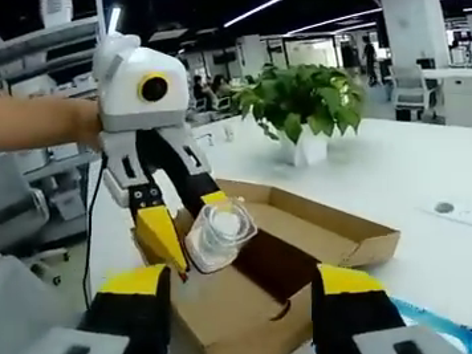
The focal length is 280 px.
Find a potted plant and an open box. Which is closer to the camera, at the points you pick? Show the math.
Potted plant: pixel (308, 105), depth ≈ 71.6 cm
Open box: pixel (271, 279), depth ≈ 36.0 cm
Compare the depths: 36.0 < 71.6
Answer: open box
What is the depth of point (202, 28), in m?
5.830
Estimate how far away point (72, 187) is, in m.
2.304
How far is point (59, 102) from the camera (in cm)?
27.4
